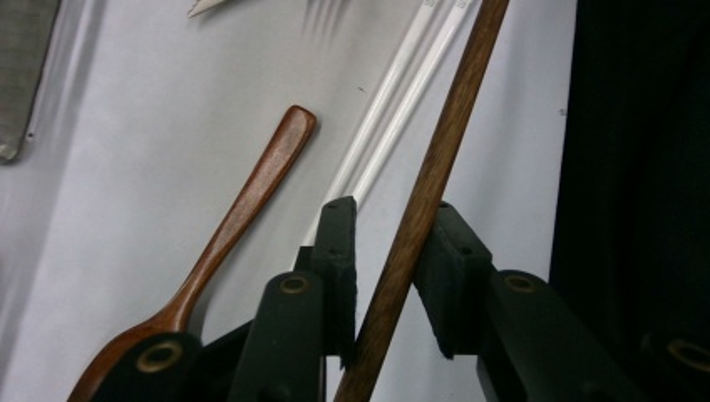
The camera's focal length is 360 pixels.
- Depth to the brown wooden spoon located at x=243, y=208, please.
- 16.8cm.
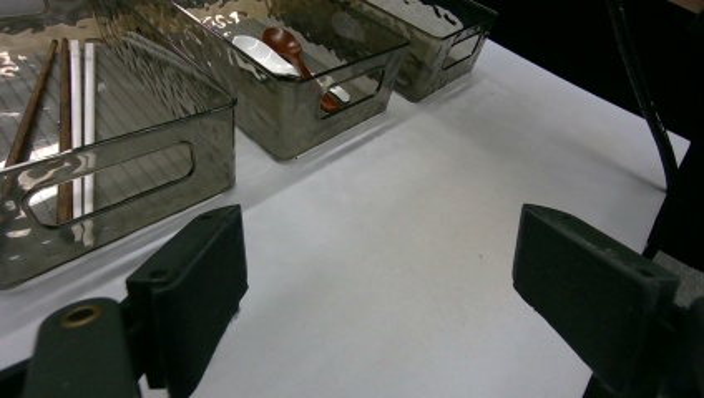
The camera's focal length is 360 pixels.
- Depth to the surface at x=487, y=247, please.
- 28.6cm.
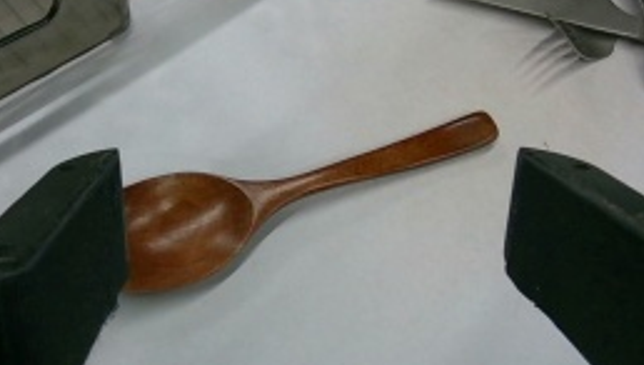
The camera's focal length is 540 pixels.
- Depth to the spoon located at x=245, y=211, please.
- 20.1cm.
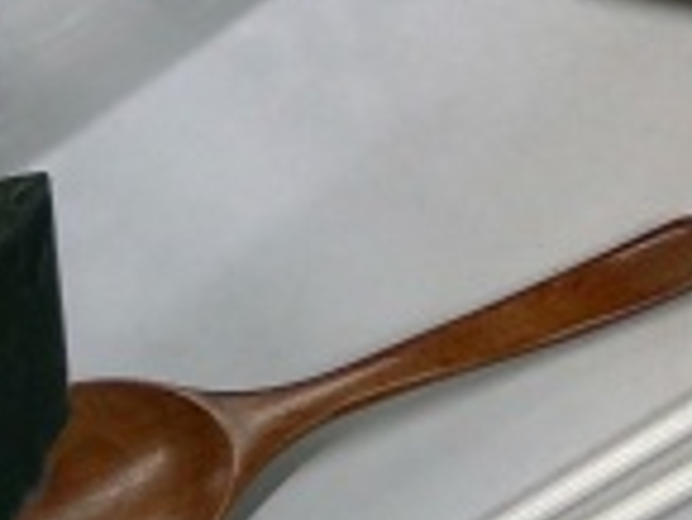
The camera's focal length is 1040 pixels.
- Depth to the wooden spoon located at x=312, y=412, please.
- 20.2cm.
